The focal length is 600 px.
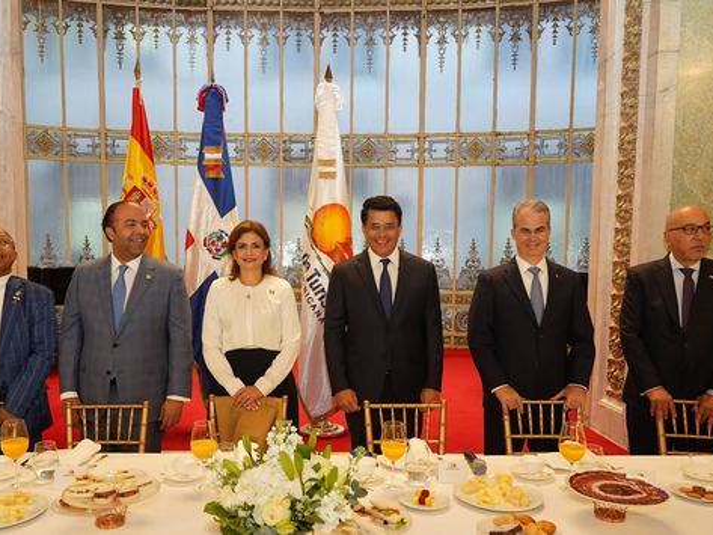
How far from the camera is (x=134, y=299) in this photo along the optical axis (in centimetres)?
295

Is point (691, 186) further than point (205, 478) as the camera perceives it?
Yes

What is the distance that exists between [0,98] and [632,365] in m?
4.48

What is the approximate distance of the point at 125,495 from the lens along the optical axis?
1.77 meters

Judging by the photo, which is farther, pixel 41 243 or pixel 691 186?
pixel 41 243

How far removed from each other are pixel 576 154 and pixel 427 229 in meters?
2.29

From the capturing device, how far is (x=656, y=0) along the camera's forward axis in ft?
13.7

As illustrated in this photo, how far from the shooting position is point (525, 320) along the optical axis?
290 centimetres

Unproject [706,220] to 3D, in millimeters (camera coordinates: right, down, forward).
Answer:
(1679, -224, 2913)

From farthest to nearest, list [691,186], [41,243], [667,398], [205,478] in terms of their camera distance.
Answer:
[41,243] → [691,186] → [667,398] → [205,478]

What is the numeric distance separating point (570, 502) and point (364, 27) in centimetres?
795

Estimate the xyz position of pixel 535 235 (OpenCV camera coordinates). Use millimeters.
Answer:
(829, -146, 2793)

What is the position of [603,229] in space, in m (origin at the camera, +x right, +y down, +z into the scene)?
(1.90, -0.29, 4.66)

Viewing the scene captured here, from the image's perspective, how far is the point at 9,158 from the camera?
4388 millimetres

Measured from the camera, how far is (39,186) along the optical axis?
8.05m

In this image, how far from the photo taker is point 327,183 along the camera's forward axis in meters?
4.80

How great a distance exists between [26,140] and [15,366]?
598 centimetres

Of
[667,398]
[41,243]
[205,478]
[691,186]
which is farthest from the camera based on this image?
[41,243]

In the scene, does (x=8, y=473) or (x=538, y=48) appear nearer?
(x=8, y=473)

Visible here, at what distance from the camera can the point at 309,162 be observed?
8.78 metres

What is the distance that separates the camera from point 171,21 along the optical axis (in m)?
8.32

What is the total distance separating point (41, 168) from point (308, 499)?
26.7ft

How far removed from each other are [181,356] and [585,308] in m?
1.99
